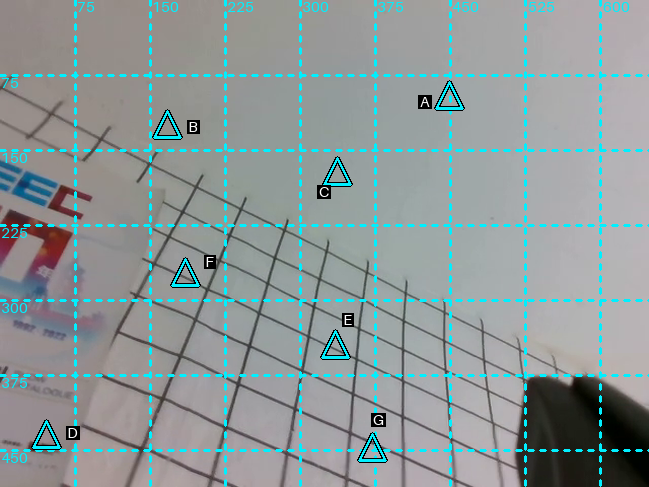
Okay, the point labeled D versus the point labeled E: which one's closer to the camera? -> the point labeled D
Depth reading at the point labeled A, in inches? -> 21.2 inches
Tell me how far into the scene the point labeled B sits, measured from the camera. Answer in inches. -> 23.0 inches
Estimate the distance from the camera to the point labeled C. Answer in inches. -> 23.4 inches
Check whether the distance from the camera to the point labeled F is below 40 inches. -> yes
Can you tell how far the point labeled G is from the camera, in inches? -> 19.0 inches
